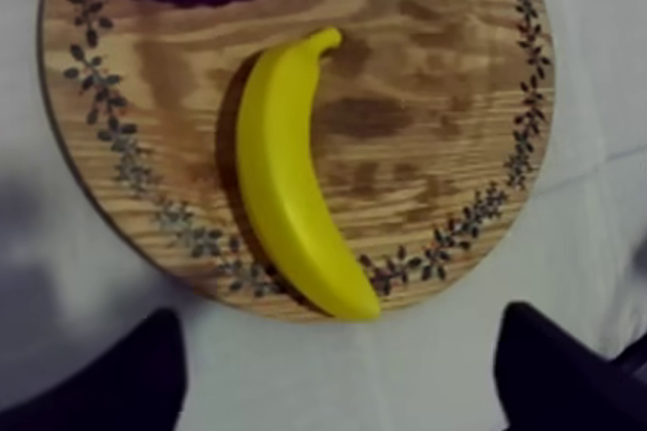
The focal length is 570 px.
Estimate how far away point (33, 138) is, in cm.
25.0
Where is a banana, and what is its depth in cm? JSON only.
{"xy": [288, 185], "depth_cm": 26.0}
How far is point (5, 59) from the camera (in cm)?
24.2
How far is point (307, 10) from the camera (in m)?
0.311
